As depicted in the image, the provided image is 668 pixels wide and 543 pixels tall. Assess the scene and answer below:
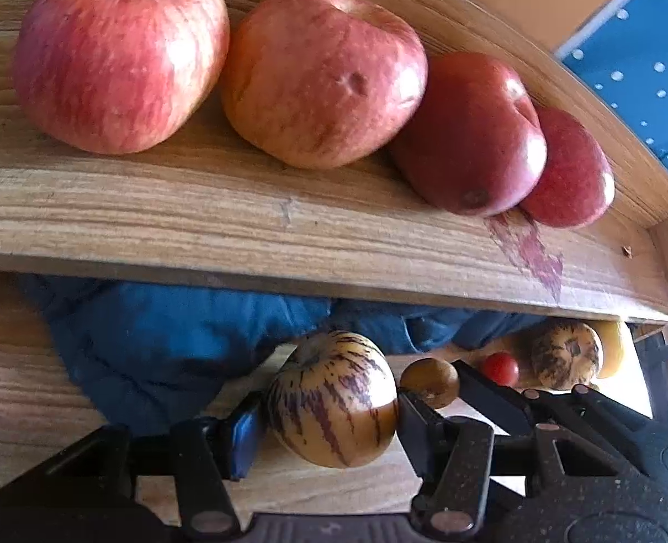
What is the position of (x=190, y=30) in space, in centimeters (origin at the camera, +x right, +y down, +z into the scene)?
(-3.4, -5.9, 8.3)

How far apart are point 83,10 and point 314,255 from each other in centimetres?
9.8

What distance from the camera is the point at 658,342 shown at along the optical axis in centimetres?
114.6

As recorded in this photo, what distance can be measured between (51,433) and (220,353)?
0.247ft

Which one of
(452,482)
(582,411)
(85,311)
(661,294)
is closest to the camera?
(452,482)

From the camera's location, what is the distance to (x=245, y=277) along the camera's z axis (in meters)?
0.118

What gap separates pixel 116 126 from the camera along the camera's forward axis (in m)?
0.085

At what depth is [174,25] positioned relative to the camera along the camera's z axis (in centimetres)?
7.9

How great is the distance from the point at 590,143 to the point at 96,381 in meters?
0.239

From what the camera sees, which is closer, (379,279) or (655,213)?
(379,279)

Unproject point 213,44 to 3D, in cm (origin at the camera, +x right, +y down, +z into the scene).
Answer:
(-3.1, -5.9, 9.1)

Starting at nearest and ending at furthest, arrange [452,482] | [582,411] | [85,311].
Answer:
[452,482]
[85,311]
[582,411]

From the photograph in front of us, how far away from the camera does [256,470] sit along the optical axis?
0.149 m

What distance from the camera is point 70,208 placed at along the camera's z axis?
0.316ft

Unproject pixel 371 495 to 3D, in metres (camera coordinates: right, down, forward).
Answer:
(0.017, 0.101, 0.166)

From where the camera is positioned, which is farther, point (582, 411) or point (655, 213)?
point (655, 213)

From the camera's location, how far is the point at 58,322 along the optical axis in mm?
120

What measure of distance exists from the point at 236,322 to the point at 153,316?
0.090 ft

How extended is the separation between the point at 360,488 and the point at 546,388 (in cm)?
15.5

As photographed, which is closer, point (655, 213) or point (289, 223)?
point (289, 223)

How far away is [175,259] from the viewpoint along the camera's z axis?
0.349ft

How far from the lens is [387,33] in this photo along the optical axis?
10.8 centimetres

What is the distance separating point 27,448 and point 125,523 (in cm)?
10.0
